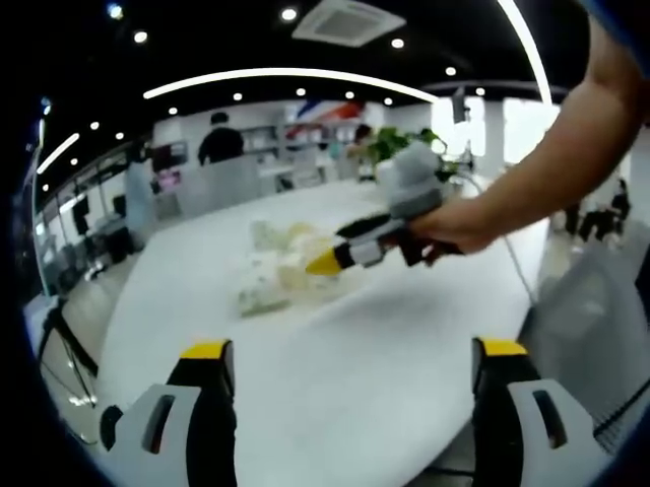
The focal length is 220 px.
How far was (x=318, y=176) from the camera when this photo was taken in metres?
2.999

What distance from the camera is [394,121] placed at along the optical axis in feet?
19.297

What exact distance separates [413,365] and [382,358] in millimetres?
38

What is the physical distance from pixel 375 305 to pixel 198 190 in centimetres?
111.3

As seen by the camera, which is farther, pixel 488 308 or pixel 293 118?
pixel 293 118

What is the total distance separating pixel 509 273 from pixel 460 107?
2.035 metres

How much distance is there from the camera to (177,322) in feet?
0.902

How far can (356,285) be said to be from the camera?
0.361 metres

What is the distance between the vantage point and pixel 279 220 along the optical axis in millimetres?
713

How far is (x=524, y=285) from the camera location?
30.2 centimetres

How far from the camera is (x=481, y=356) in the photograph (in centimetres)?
7.8

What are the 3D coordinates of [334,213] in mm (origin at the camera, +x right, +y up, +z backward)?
(-45, 124, -738)

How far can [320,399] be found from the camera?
0.600 ft

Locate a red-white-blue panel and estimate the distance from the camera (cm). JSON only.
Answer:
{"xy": [327, 109], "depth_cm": 501.7}

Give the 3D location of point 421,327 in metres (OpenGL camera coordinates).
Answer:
(0.099, -0.104, -0.265)

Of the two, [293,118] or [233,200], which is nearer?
[233,200]

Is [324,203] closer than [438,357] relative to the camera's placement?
No

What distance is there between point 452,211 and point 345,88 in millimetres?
6578
